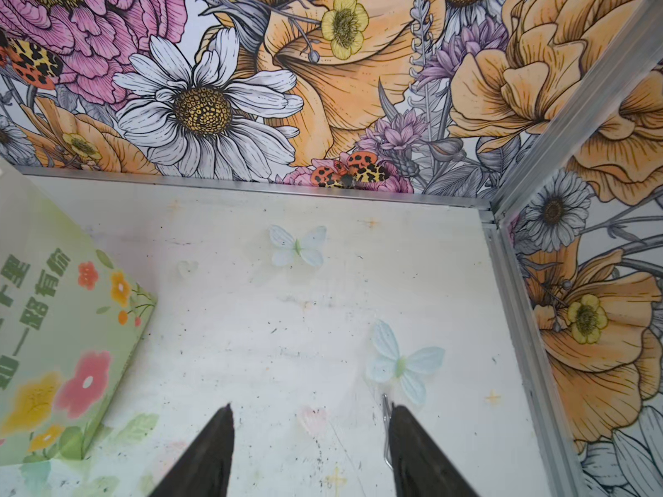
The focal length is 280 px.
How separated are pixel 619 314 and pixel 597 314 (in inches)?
1.03

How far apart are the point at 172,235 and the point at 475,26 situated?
528 mm

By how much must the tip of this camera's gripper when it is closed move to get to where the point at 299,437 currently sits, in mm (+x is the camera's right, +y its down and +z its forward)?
(-33, 168, 246)

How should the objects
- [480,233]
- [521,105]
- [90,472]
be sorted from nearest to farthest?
[90,472] → [521,105] → [480,233]

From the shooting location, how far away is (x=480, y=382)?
391 mm

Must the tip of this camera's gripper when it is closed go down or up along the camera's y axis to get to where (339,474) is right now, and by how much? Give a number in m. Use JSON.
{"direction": "down", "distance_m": 0.198}

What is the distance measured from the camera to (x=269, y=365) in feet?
1.24

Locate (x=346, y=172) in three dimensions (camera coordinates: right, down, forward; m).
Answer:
(0.026, -0.137, 0.560)

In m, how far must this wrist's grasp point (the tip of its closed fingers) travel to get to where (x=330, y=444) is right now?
0.30

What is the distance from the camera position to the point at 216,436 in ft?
0.24

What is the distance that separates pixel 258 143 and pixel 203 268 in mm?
233

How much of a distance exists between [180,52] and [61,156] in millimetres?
392

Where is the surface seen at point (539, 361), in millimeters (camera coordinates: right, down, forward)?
(326, 169, 457)

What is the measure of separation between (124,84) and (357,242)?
17.54 inches

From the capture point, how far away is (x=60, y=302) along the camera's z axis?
23.8cm

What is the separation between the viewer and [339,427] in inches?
13.66

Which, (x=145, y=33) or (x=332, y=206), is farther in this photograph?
(x=332, y=206)

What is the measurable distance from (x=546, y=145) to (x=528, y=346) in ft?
0.98

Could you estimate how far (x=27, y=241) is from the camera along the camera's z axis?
21.3 centimetres

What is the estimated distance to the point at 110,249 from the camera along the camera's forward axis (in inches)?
18.00

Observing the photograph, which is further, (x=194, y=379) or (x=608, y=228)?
(x=608, y=228)

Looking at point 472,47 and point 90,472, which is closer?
point 90,472

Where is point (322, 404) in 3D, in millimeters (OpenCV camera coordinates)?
(-13, 195, 359)

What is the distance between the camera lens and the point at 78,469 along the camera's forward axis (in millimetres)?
298

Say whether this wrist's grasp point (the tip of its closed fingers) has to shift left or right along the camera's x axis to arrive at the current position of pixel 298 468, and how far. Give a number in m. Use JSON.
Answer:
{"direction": "left", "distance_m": 0.032}

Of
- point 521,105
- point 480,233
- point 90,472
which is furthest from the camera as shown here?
point 480,233

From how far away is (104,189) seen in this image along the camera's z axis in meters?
0.53
